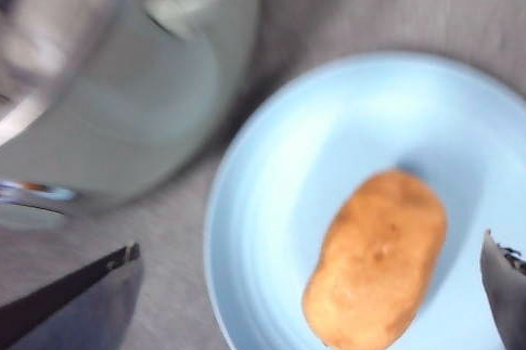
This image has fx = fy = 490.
Reading the picture downward from its upper edge, which comes last, the potato or the steamer?
1. the potato
2. the steamer
Answer:
1
If you spun the picture half a turn, which of the steamer or the potato would sit lower in the frame?
1. the potato
2. the steamer
Answer:
2
If the steamer stays put and the potato is nudged sideways toward it, is the potato nudged left or right?
1. right
2. left
Answer:
2
Sweeping a vertical line from the image's left edge toward its right, would it reach the steamer before the potato?
1. yes
2. no
Answer:
1
